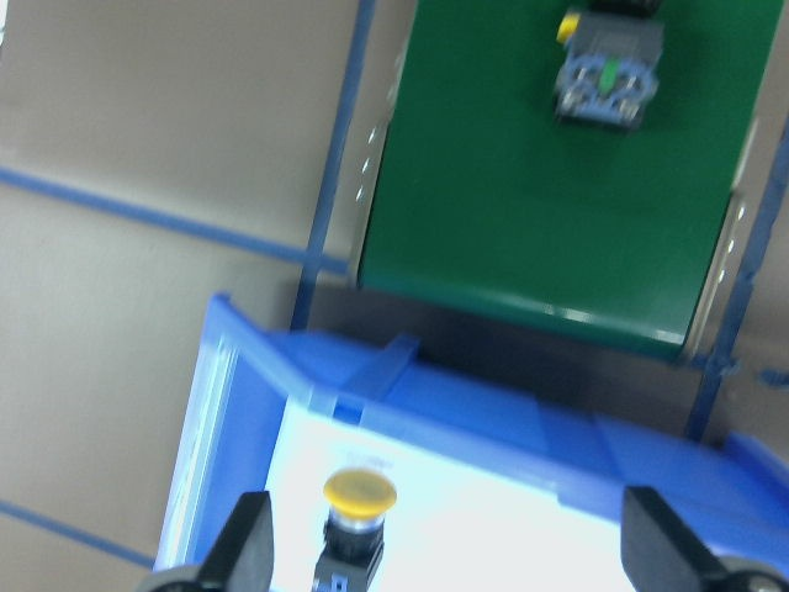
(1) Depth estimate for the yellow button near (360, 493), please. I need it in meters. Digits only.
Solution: 0.315
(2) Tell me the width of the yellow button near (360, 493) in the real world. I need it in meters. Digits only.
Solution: 0.041
